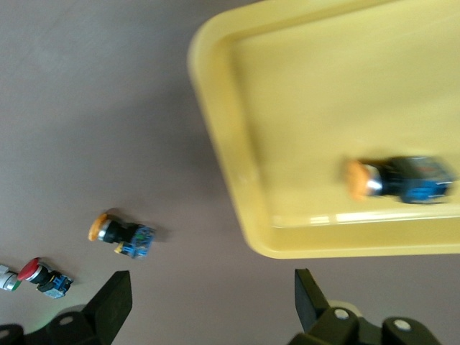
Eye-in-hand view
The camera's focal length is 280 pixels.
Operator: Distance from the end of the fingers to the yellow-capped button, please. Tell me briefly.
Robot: Around 0.182 m to the yellow-capped button.
